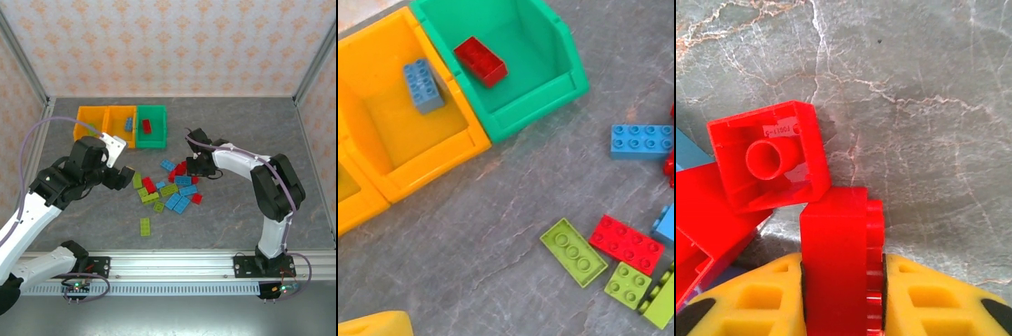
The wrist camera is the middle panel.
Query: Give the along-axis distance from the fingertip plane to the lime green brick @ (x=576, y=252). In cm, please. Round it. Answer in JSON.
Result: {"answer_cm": 22}
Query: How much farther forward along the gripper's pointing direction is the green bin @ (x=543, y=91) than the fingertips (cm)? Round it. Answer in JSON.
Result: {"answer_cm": 31}
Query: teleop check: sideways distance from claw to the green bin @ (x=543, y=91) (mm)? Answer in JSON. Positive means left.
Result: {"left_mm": 20}
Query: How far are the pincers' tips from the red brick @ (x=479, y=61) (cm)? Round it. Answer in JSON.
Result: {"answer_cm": 39}
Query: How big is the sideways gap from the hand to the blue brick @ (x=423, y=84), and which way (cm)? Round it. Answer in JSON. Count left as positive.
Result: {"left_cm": 16}
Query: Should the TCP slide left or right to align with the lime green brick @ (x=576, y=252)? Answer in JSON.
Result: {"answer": "right"}
